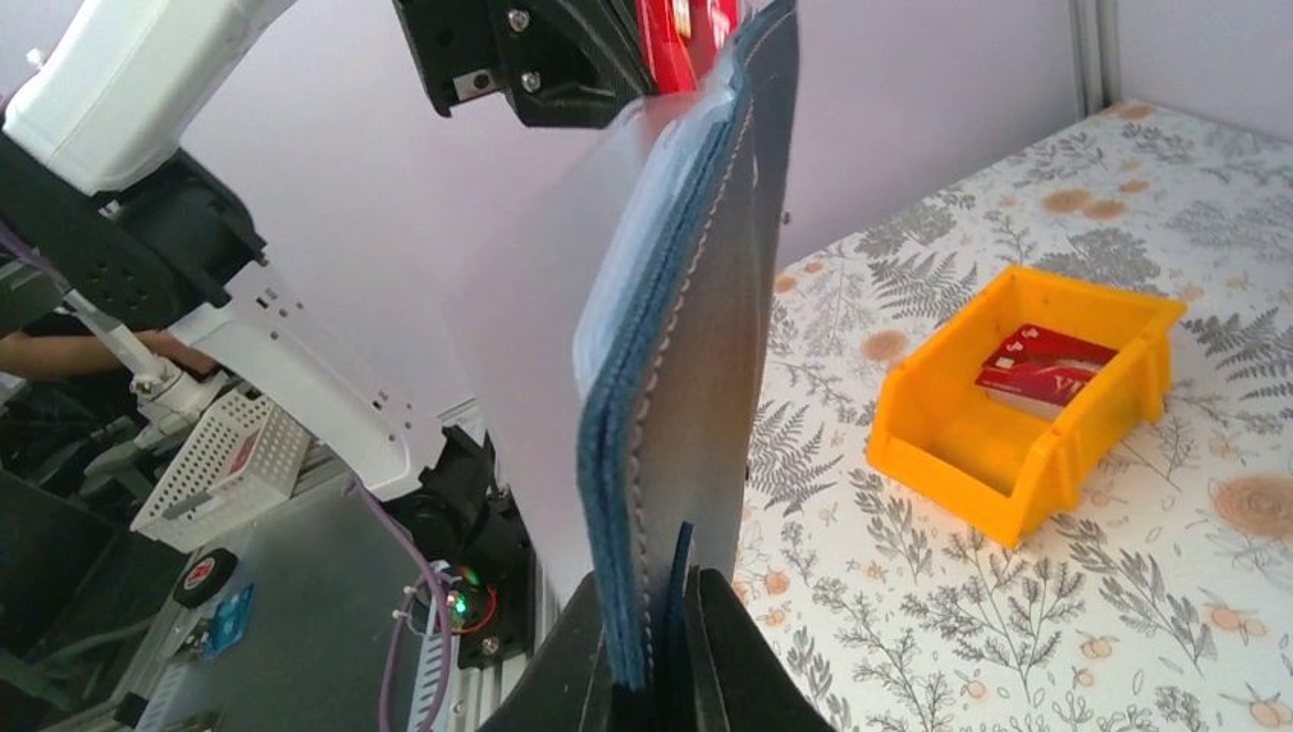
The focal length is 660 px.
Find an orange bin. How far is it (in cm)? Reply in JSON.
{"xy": [994, 461], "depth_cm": 46.5}
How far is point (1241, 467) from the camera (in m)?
0.39
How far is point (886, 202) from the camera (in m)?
0.79
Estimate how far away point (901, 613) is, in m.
0.42
